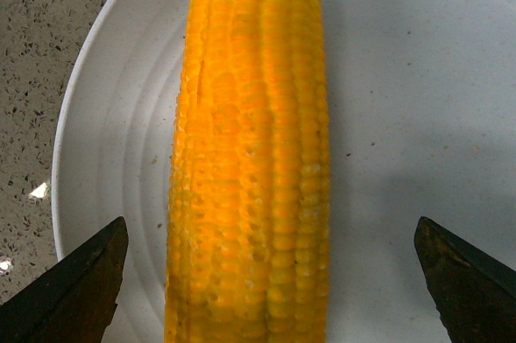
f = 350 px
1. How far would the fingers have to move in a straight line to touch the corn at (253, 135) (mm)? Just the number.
30
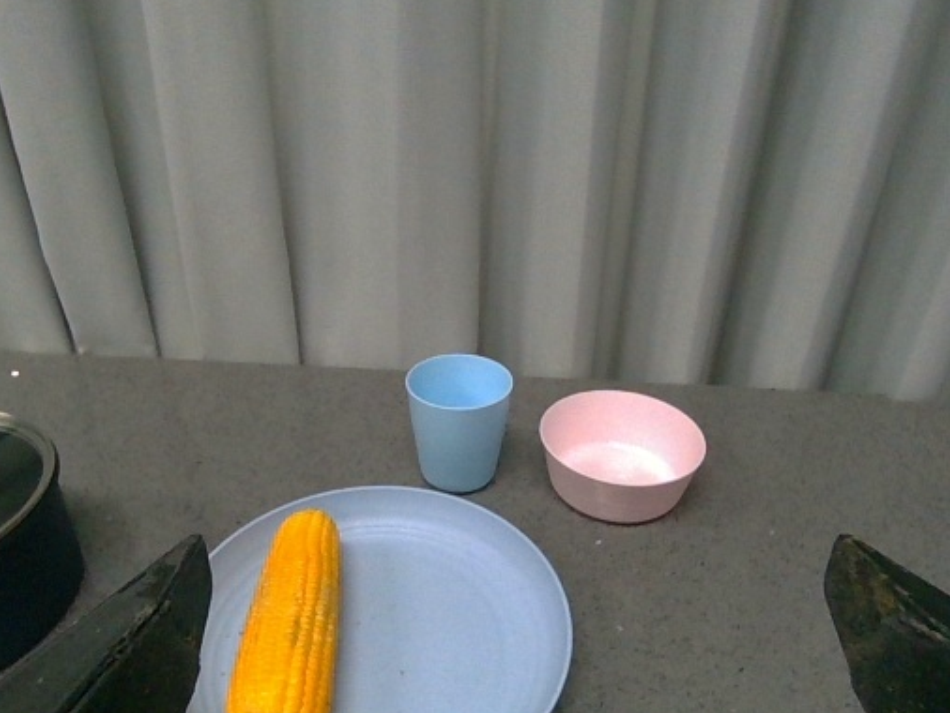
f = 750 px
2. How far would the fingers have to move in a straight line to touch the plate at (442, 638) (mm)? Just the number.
361
